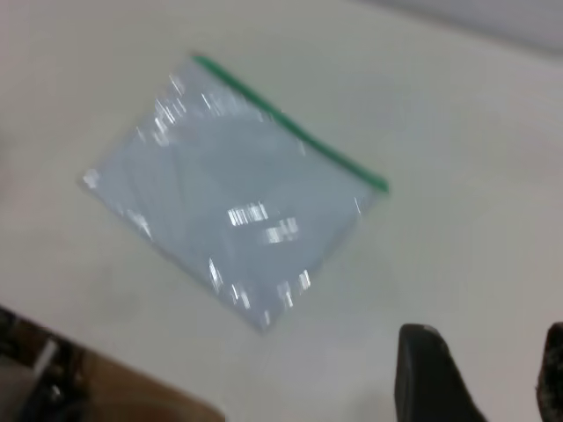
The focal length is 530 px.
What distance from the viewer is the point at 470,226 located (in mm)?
615

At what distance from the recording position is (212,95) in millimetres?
709

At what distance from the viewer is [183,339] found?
1.990 feet

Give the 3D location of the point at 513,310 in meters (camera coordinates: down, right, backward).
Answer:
(0.102, 0.254, -0.579)

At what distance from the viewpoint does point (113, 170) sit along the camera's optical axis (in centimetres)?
68.8

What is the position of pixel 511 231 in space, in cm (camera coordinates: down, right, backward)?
(1.8, 26.5, -60.8)

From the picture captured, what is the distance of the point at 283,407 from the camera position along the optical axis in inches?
22.52

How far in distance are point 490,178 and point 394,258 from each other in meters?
0.149

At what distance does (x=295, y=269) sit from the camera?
0.620 meters

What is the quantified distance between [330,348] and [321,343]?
11 mm

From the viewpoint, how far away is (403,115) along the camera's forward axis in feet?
2.199

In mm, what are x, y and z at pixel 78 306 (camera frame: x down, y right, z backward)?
(107, -232, -633)

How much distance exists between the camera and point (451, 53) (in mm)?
693

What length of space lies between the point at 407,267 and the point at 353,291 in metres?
0.067

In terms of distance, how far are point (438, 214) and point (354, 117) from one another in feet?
0.530

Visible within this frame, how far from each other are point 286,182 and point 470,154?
0.729 ft

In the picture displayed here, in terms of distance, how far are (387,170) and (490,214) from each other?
0.417ft

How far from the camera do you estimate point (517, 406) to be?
550 millimetres
